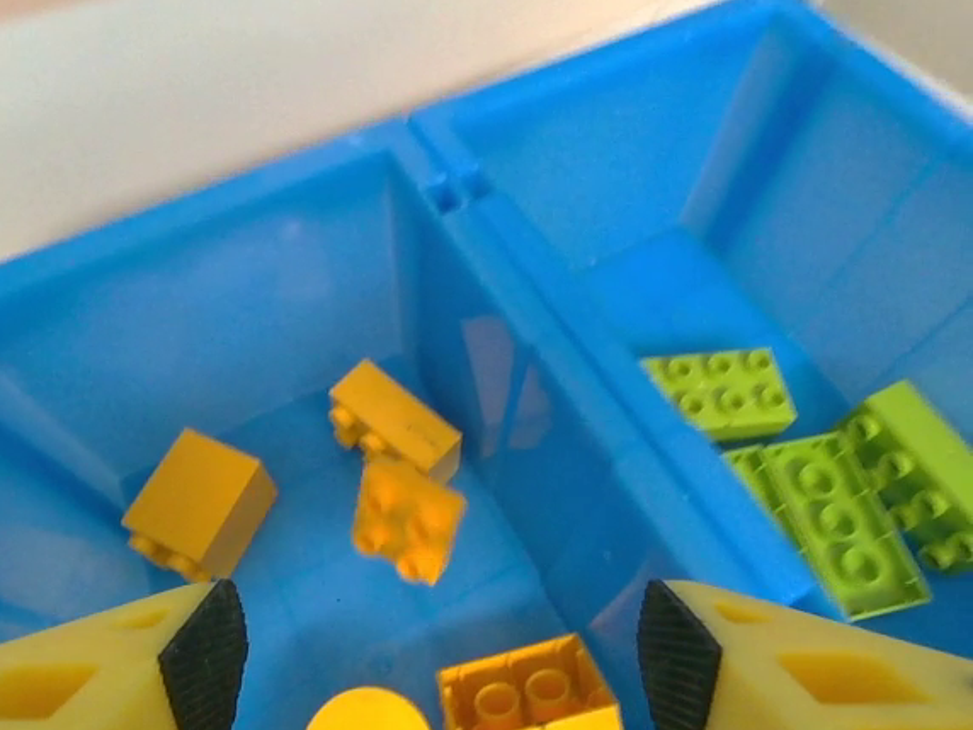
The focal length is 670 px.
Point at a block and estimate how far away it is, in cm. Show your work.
Position in the image: (199, 504)
Opposite edges: (165, 566), (236, 449)
Size in pixels = √((236 − 165)² + (566 − 449)²) = 137 px
True size ≈ 4.5 cm
Depth = focal length × true size ÷ size in pixels = 670 × 4.5 ÷ 137 = 22.0 cm
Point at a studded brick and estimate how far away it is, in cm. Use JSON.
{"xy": [531, 708], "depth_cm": 19.4}
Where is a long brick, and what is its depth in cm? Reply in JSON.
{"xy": [395, 419], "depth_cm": 23.8}
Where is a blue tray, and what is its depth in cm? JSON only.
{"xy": [548, 402], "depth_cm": 17.0}
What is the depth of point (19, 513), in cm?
17.3
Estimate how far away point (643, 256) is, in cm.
31.3
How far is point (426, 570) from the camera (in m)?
0.211
